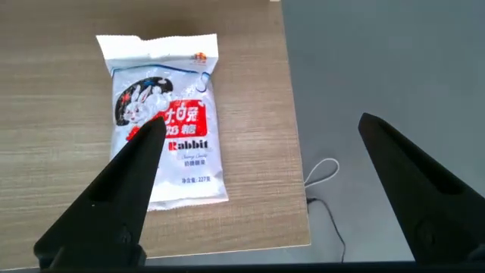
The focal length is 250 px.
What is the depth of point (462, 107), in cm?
110.7
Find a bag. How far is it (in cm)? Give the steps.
Position in the image: (161, 68)
Edge pixels: (157, 38), (168, 209)
Size in pixels = sqrt((168 - 157)^2 + (209 - 38)^2) = 171 px
Real size ≈ 19.7 cm
Depth = focal length * real size / size in pixels = 250 * 19.7 / 171 = 28.8 cm
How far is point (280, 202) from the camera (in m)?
0.30
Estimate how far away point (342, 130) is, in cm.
106.0
